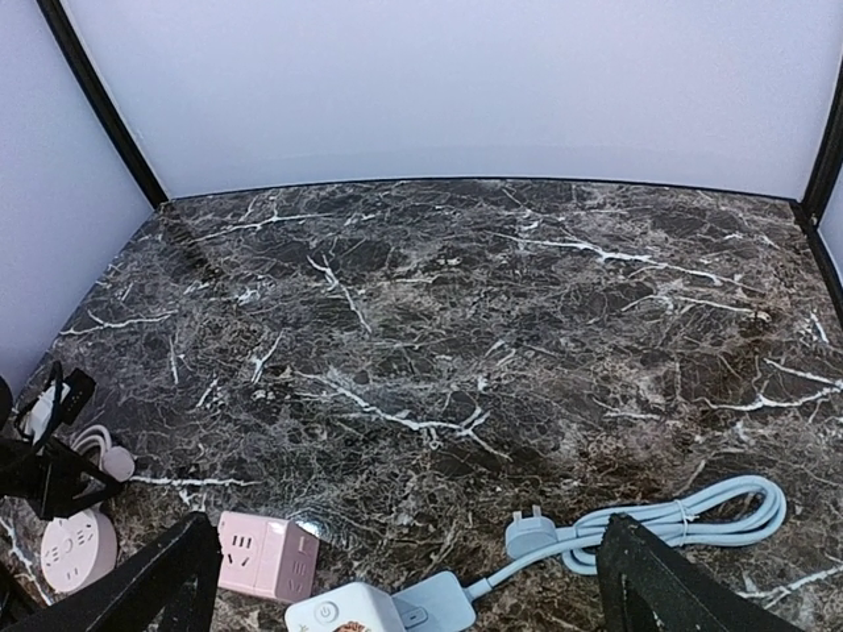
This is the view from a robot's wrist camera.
Query: Would a small move of the gripper to the camera's right take it farther from the round pink power strip?
Result: Yes.
Query: Is the round pink power strip lost if only the left half of the frame is kept?
Result: No.
